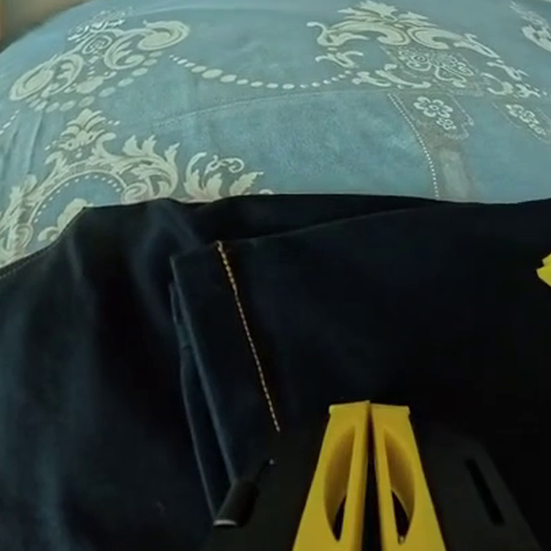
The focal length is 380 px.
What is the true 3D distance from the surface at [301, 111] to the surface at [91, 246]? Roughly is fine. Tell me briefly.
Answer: Estimated: 292mm.
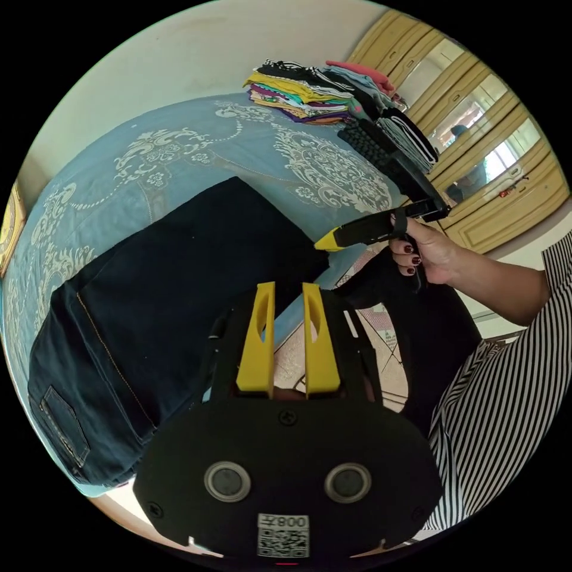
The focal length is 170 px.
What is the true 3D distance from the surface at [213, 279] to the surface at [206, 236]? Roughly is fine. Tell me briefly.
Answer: Estimated: 92mm.
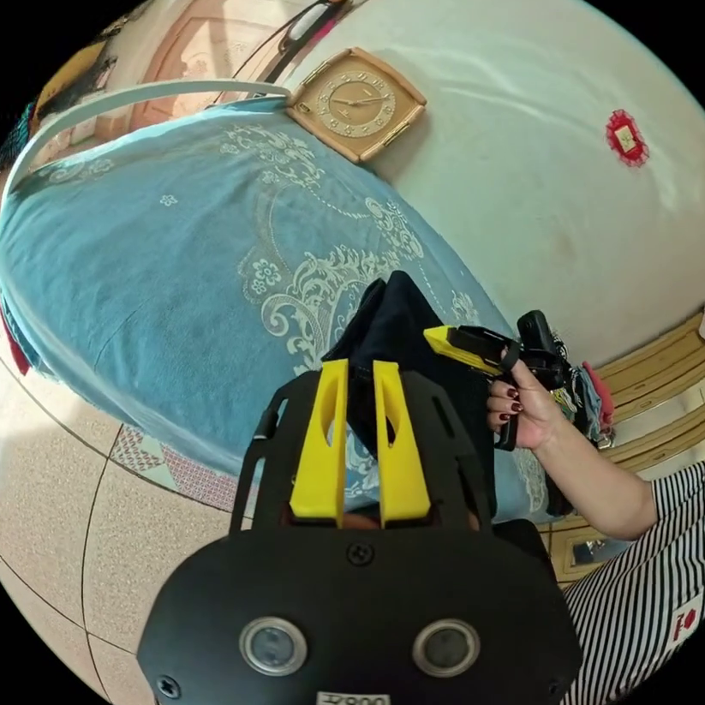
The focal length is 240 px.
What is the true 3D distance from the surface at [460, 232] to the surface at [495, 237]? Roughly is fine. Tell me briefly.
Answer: Estimated: 224mm.
